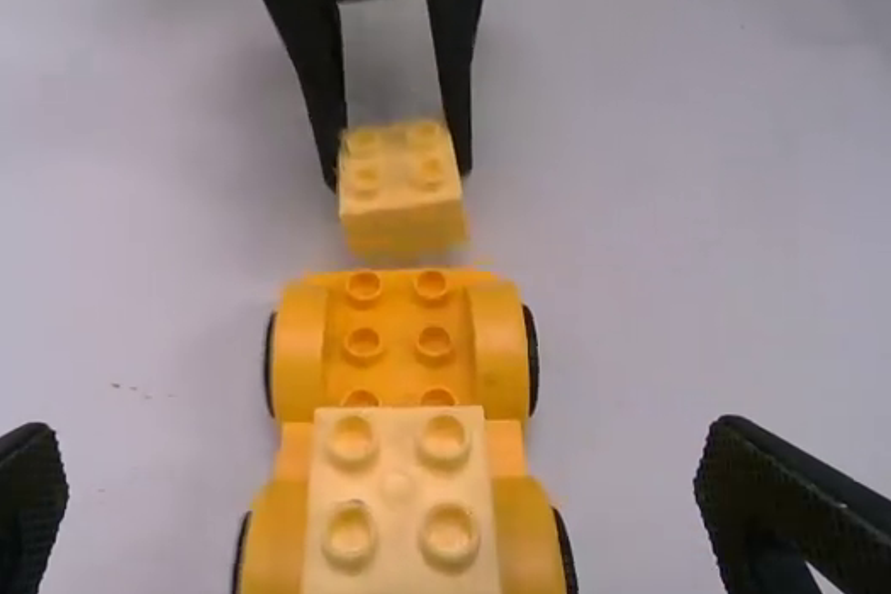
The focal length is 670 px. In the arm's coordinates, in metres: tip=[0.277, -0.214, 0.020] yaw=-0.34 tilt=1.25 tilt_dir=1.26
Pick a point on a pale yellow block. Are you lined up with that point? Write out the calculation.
Pale yellow block: pixel (399, 535)
Spot straight below the gripper: (396, 514)
Offset right in the picture ≈ 0.000 m
Offset up in the picture ≈ -0.004 m
Picture right, in the arm's axes = (cos(yaw), sin(yaw)) = (cos(-0.34), sin(-0.34)) = (0.943, -0.333)
Picture up, in the arm's axes = (-sin(yaw), cos(yaw)) = (0.333, 0.943)
Move = offset right · picture right + offset up · picture up = 0.000 · (0.943, -0.333) + (-0.004) · (0.333, 0.943) = (-0.001, -0.004) m
Target = tip + move = (0.277, -0.214) + (-0.001, -0.004) = (0.276, -0.218) m
Length of the move = √((-0.001)² + (-0.004)²) = 0.004 m
Lined up (within 0.02 m)? 0.004 < 0.02, so yes
